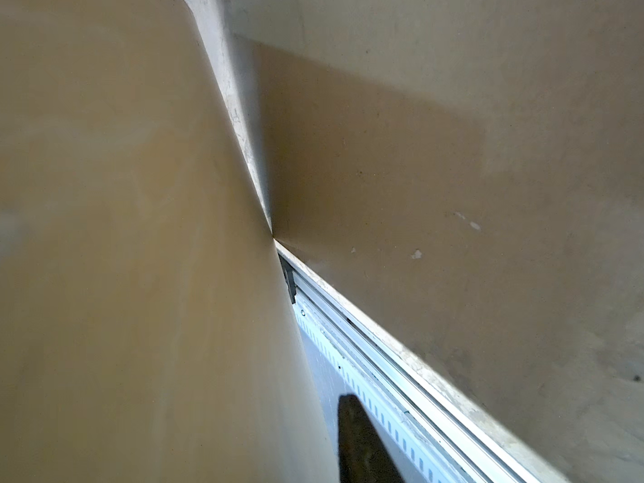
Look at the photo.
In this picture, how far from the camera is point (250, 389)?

7.6 centimeters

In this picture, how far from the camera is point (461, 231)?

17.2 centimeters

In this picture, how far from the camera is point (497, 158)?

14.0 centimeters

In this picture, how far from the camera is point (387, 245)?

23.3 centimeters

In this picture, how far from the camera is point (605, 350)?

13.5 centimeters

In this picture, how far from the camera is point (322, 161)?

27.5 centimeters

